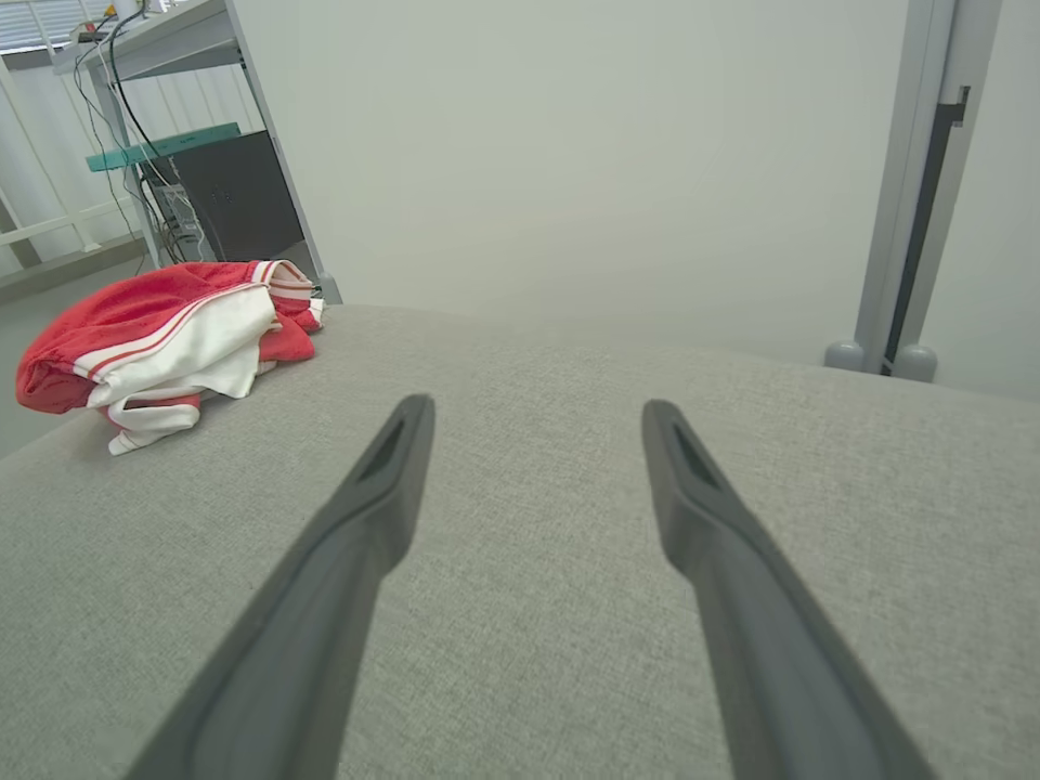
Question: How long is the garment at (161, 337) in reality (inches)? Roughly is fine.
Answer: Approximately 9 inches.

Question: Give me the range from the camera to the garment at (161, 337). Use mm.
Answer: It's roughly 386 millimetres from the lens.

